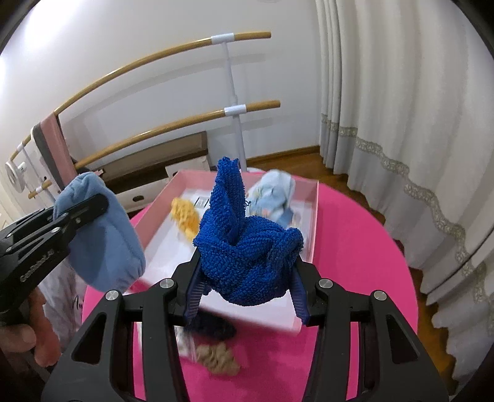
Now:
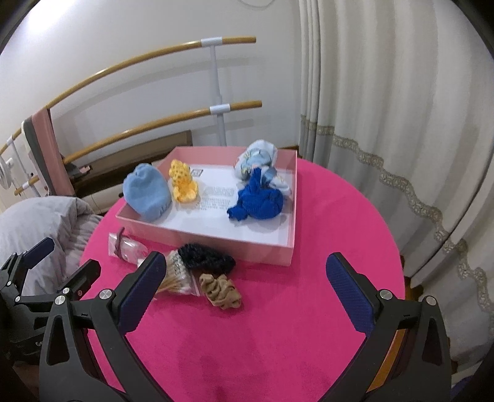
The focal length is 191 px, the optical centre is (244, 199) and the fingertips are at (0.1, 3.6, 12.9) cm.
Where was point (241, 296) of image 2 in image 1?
[240, 366]
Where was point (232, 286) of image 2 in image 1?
[230, 359]
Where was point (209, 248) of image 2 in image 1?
[209, 316]
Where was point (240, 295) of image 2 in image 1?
[239, 366]
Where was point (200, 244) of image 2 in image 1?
[200, 311]
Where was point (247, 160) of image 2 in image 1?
[257, 201]
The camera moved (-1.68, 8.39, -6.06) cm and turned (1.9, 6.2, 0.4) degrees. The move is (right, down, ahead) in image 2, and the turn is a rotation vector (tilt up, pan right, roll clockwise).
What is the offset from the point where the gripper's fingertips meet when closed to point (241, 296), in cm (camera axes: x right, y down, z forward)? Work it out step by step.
In image 1: (240, 366)
Lens distortion: too large to triangulate
Depth by eye ~ 21.3 cm
Right of the camera ~ -0.4 cm
Down from the camera ~ 11.8 cm
Offset = (right, down, depth) - fingertips = (-0.4, 11.8, 21.3) - (0.1, 3.6, 12.9) = (-0.5, 8.2, 8.4) cm
Between the fingers? no
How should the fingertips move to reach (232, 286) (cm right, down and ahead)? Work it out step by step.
In image 1: (230, 359)
Lens distortion: too large to triangulate
Depth by eye ~ 21.6 cm
Right of the camera ~ -1.5 cm
Down from the camera ~ 10.6 cm
Offset = (right, down, depth) - fingertips = (-1.5, 10.6, 21.6) - (0.1, 3.6, 12.9) = (-1.6, 7.0, 8.7) cm
Between the fingers? no
